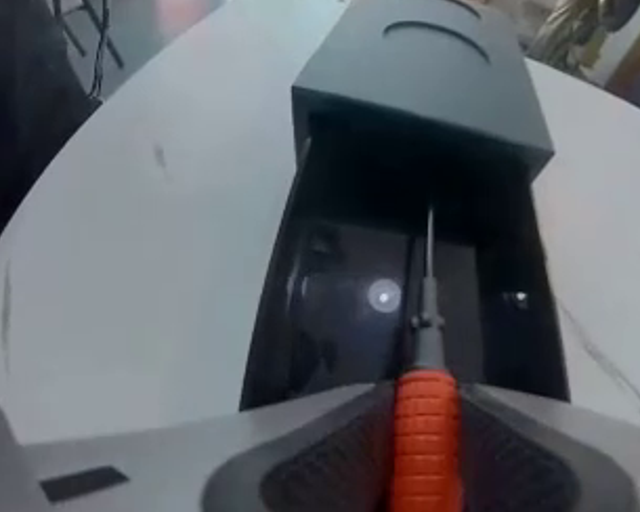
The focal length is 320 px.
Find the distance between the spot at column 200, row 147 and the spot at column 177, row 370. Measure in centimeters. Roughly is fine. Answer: 17cm.
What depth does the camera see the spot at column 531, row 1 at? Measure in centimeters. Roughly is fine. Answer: 175cm.
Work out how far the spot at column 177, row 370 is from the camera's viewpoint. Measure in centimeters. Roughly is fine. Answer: 19cm.
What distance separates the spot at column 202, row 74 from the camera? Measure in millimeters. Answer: 308mm.
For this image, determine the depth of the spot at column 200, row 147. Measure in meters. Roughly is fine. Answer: 0.26m.
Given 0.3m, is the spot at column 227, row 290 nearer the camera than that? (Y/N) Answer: Y.
